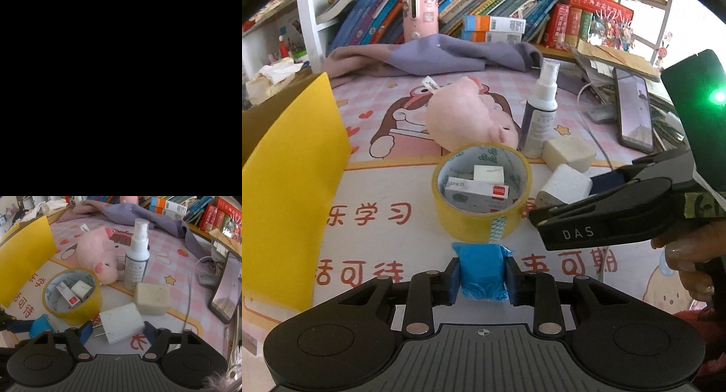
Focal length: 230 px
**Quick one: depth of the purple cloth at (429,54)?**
0.358 m

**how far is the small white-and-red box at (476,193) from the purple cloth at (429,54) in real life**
0.351 m

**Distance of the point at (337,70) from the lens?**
0.342 m

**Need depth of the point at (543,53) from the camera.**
0.443 m

